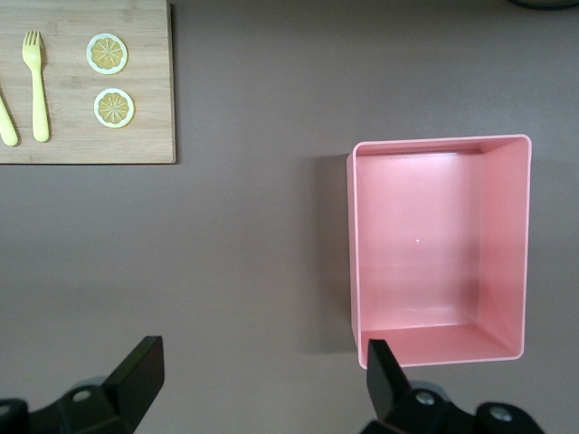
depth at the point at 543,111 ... 56 cm
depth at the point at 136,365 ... 12 cm
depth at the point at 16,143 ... 53 cm
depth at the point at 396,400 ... 11 cm
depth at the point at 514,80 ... 55 cm
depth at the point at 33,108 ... 52 cm
